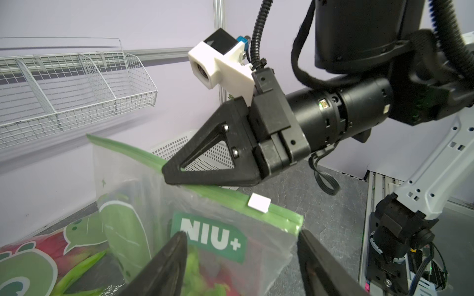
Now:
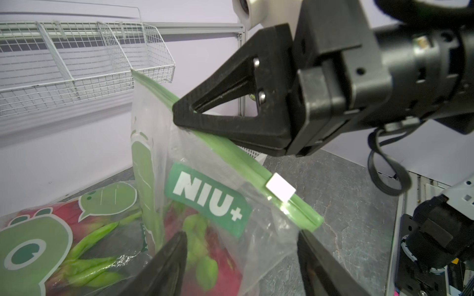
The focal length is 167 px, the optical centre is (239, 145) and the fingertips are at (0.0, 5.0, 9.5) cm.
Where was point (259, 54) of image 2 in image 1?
[226, 122]
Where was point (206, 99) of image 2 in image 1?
[189, 157]
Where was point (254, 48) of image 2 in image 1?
[222, 117]
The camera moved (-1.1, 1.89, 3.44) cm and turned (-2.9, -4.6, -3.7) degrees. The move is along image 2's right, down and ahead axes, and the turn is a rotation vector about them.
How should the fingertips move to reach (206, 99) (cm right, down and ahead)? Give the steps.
In image 1: (189, 157)
Lens distortion: small, but non-square pixels can throw off triangulation
Depth ~ 10.5 cm
Right of the camera ~ -2.1 cm
Down from the camera ~ -2.7 cm
From the fingertips = (right, down, depth) - fingertips = (-2.1, -2.7, 10.5) - (0.0, 5.0, 9.5) = (-2.1, -7.7, 1.0) cm
Is that point where the fingertips would close? no
